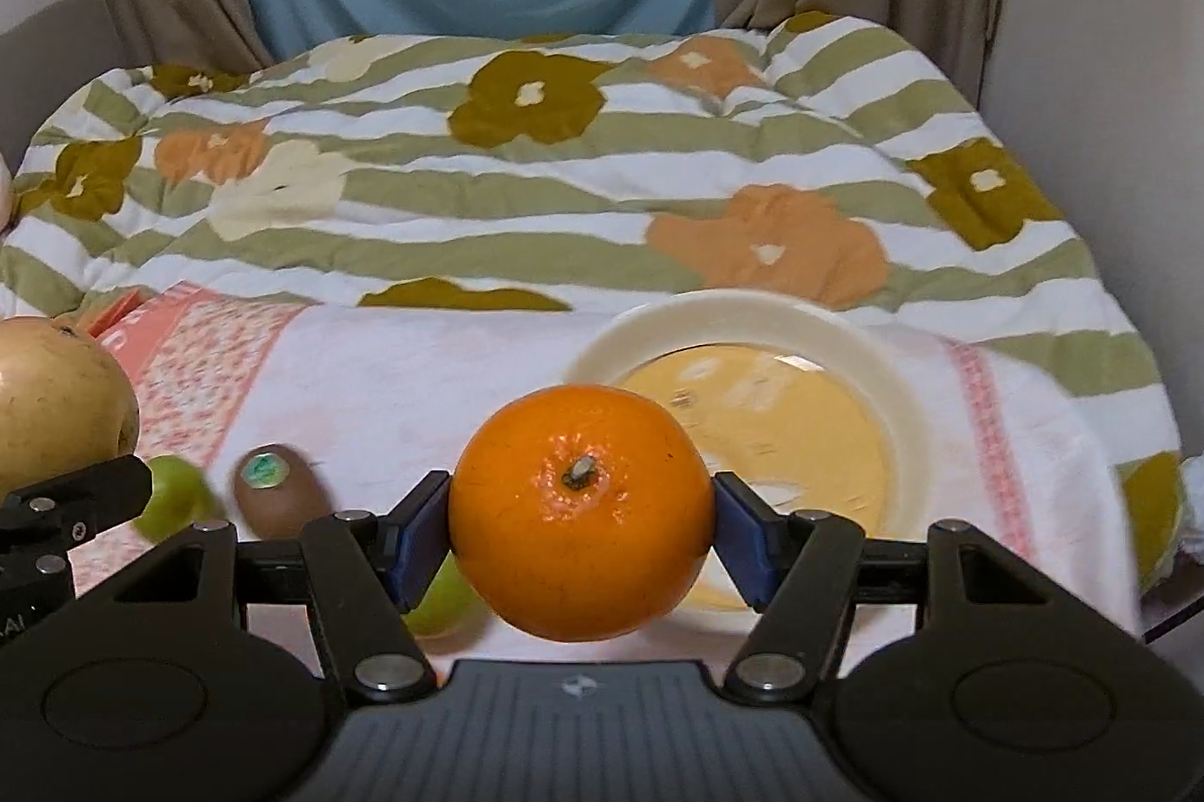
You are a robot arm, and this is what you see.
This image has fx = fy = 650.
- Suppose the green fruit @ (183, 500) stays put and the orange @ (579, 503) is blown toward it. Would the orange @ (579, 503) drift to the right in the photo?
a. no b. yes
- a. no
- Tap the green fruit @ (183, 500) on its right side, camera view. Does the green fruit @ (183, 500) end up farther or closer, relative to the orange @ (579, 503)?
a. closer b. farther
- b. farther
